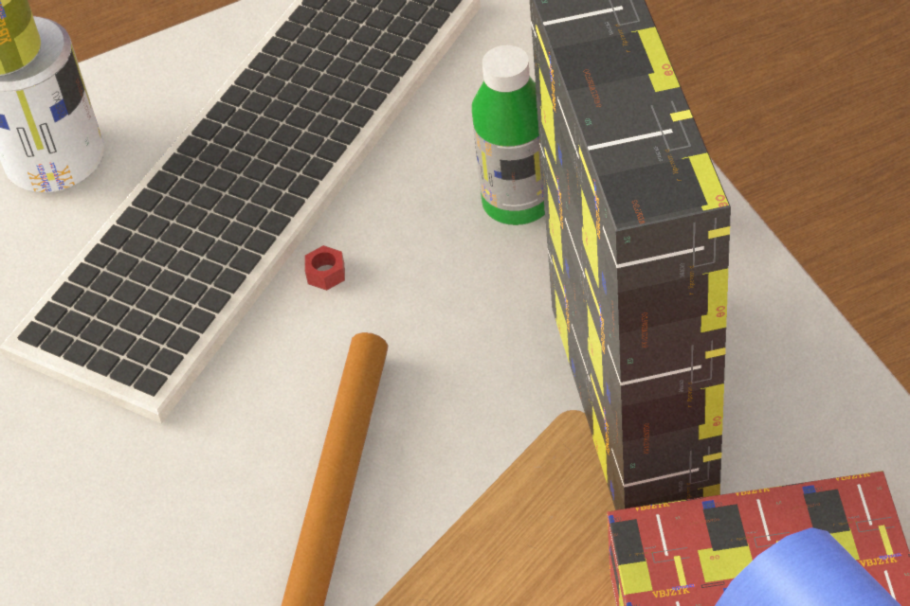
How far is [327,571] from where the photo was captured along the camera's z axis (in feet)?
3.717

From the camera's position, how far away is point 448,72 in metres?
1.424

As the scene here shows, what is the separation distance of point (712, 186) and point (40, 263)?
571mm

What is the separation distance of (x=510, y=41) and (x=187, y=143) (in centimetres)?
25.6

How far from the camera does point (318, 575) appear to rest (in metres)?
1.127

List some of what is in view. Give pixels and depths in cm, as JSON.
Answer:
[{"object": "box", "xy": [633, 248], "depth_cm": 94.6}, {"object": "can", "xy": [48, 118], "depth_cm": 132.3}]

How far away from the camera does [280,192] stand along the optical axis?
133.7cm

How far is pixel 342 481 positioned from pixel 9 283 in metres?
0.313

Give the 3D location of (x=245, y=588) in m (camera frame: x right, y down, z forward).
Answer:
(-0.126, 0.172, 1.153)

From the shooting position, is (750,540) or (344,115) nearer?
(750,540)

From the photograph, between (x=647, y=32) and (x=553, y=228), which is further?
(x=553, y=228)

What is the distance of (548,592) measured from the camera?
1.133 metres

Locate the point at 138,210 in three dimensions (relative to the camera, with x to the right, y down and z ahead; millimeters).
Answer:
(-221, -65, 1337)

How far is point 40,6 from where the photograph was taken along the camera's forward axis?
283.8 cm

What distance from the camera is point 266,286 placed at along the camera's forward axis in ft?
4.272

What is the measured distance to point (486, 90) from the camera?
1.247 metres

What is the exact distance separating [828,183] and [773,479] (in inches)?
53.80
